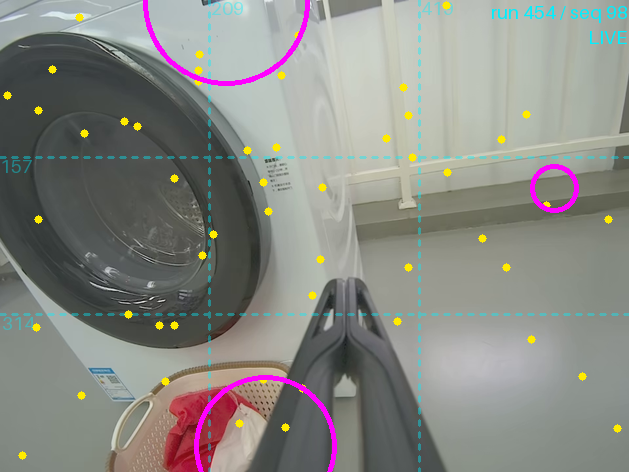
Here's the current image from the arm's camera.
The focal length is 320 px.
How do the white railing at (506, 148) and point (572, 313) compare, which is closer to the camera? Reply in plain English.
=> Going with point (572, 313).
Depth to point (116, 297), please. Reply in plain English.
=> Its depth is about 22.0 inches.
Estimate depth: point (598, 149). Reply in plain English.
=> Looks like 43.6 inches.
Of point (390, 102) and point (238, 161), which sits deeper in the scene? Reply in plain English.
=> That would be point (390, 102).
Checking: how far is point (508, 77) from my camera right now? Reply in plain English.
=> It's roughly 40.8 inches from the lens.
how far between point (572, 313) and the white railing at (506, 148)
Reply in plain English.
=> Close to 27.6 inches.
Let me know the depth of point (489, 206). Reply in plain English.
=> It's 45.8 inches away.
